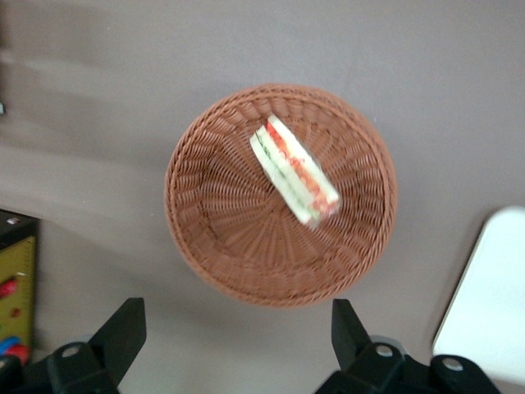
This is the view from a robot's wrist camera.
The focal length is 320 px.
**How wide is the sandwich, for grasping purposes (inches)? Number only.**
2.0

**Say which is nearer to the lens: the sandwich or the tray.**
sandwich

